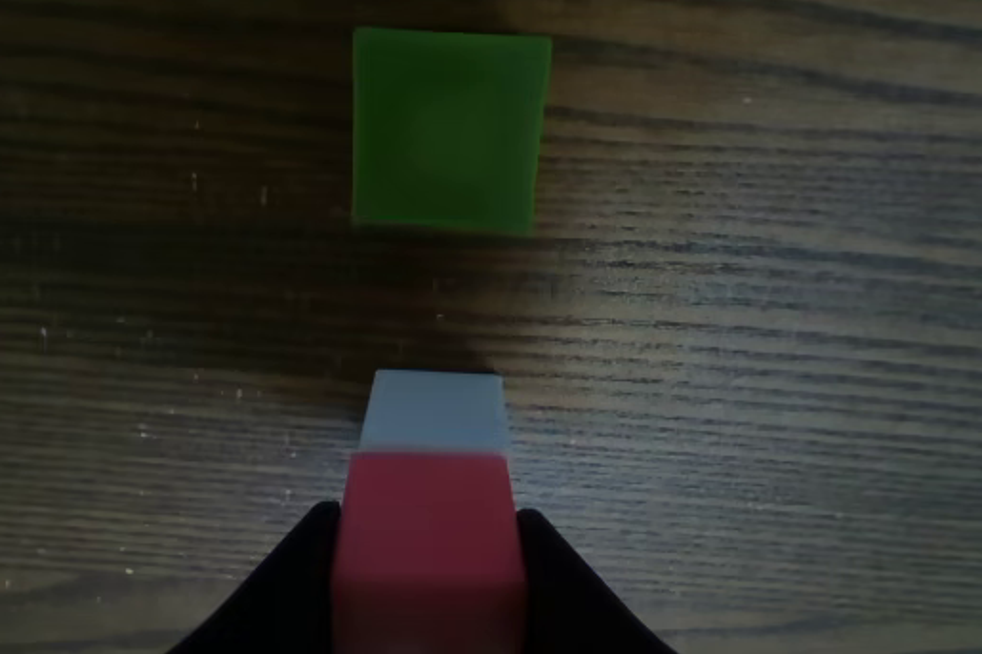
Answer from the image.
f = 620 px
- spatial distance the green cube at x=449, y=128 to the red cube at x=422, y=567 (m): 0.056
